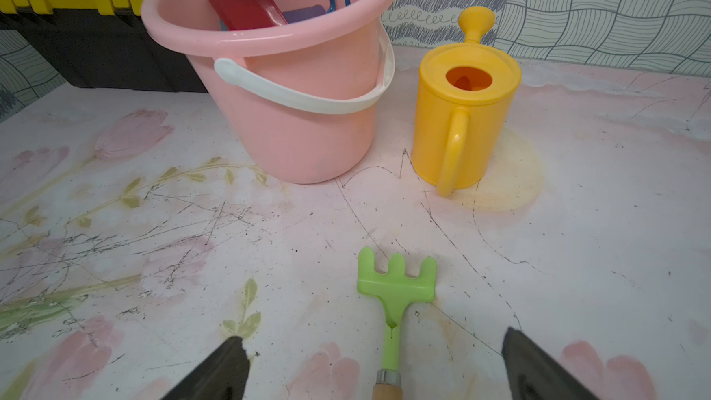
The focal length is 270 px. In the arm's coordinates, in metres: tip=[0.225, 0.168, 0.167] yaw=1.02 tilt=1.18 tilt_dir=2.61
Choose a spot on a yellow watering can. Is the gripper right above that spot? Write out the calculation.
Yellow watering can: pixel (469, 74)
Where the gripper would land: (380, 399)
Offset right in the picture ≈ 0.091 m
Offset up in the picture ≈ 0.236 m
Picture right, in the arm's axes = (cos(yaw), sin(yaw)) = (cos(1.02), sin(1.02)) = (0.523, 0.852)
Picture up, in the arm's axes = (-sin(yaw), cos(yaw)) = (-0.852, 0.523)
Move = offset right · picture right + offset up · picture up = 0.091 · (0.523, 0.852) + 0.236 · (-0.852, 0.523) = (-0.153, 0.201) m
Target = tip + move = (0.225, 0.168) + (-0.153, 0.201) = (0.072, 0.369) m
Length of the move = √((-0.153)² + 0.201²) = 0.253 m
Lined up (within 0.02 m)? 0.253 ≥ 0.02, so no
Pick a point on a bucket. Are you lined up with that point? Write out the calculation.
Bucket: pixel (295, 81)
Where the gripper would land: (380, 399)
Offset right in the picture ≈ -0.062 m
Offset up in the picture ≈ 0.177 m
Picture right, in the arm's axes = (cos(yaw), sin(yaw)) = (cos(1.02), sin(1.02)) = (0.523, 0.852)
Picture up, in the arm's axes = (-sin(yaw), cos(yaw)) = (-0.852, 0.523)
Move = offset right · picture right + offset up · picture up = -0.062 · (0.523, 0.852) + 0.177 · (-0.852, 0.523) = (-0.183, 0.040) m
Target = tip + move = (0.225, 0.168) + (-0.183, 0.040) = (0.042, 0.208) m
Length of the move = √((-0.183)² + 0.040²) = 0.187 m
Lined up (within 0.02 m)? 0.187 ≥ 0.02, so no
